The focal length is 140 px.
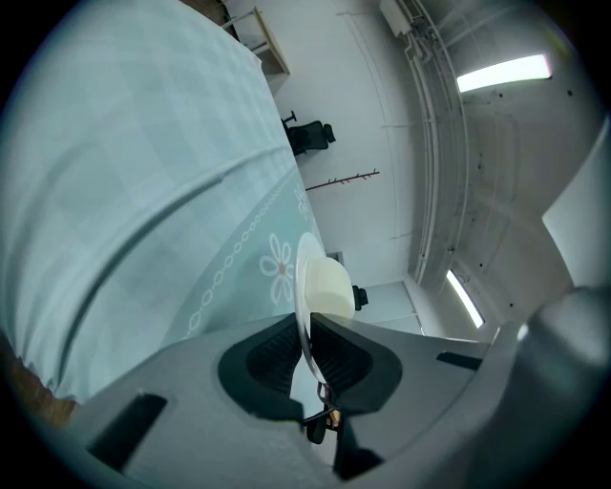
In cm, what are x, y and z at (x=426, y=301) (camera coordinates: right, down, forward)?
(284.3, 136.5, 270.7)

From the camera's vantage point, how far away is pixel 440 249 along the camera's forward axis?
252.2 cm

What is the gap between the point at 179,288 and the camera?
0.359 ft

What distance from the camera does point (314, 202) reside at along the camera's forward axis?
2.80m

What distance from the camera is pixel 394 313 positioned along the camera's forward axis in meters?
2.80

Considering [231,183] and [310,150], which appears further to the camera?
[310,150]

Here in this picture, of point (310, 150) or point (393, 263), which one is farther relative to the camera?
point (393, 263)

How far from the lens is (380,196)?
101.66 inches

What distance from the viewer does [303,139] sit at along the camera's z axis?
1980mm

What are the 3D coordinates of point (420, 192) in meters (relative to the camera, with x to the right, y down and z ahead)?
(2.342, -1.047, 2.416)

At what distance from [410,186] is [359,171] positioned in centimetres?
112.2

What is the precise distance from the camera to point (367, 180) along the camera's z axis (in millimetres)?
2461

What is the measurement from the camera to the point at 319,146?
80.61 inches

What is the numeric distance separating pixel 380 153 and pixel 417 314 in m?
3.42

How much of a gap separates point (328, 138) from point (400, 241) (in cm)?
267.1

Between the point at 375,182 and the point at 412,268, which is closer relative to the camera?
the point at 375,182

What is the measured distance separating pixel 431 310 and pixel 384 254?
68.90 inches
